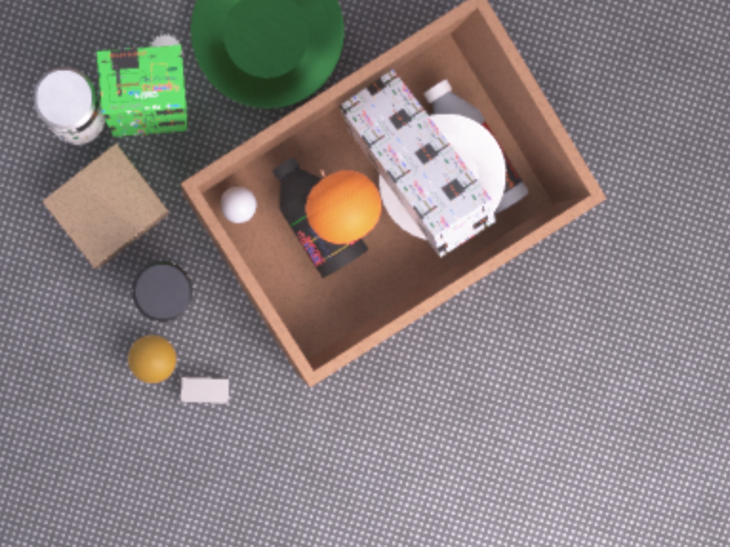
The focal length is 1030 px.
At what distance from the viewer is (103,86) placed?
1.04 m

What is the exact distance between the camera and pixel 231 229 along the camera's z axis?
1.21 m

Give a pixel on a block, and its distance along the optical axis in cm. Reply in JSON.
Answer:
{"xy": [204, 389], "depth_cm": 118.9}

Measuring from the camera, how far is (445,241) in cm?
111.4

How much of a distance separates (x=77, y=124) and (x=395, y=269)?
41.2cm

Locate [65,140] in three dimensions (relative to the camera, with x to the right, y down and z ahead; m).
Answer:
(-0.342, -0.154, 1.156)

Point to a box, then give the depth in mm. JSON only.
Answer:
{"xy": [143, 90], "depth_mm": 1045}

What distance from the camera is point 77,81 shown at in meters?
1.07

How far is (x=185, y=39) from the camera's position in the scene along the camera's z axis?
3.973 feet

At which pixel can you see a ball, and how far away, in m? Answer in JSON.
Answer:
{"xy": [151, 359], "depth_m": 1.144}

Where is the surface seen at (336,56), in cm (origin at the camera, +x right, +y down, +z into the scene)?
(-3.5, -25.1, 121.8)

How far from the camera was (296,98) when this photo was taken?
1.21 meters

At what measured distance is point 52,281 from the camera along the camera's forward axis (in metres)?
1.18

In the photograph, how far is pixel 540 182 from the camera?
4.183ft

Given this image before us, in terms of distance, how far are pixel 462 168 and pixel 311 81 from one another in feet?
0.75

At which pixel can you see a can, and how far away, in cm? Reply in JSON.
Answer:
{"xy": [69, 105], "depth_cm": 106.9}
